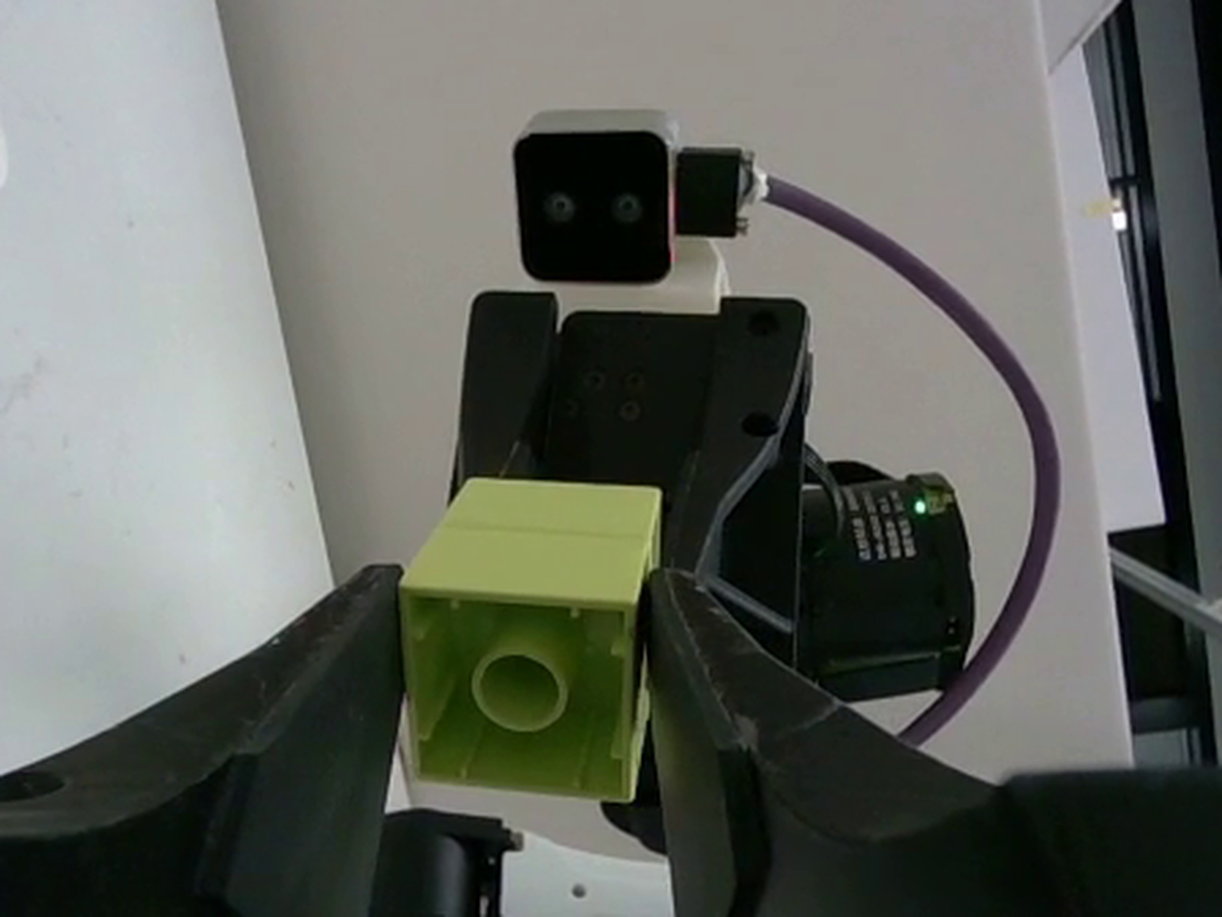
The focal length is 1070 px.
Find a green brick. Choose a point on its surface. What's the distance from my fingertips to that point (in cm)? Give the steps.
Where the fingertips would meet: pixel (539, 590), depth ≈ 14.9 cm
Green brick: pixel (525, 588), depth ≈ 13.5 cm
Forward = object depth − fingertip depth = 13.5 − 14.9 = -1.4 cm
Right of the fingertips ≈ -0.1 cm
Down from the fingertips ≈ -0.2 cm
Straight-line distance = √(forward² + right² + down²) = √((-1.4)² + (-0.1)² + (-0.2)²) = 1.4 cm
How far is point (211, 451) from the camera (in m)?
0.60
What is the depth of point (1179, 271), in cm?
379.8
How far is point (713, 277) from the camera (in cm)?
28.8
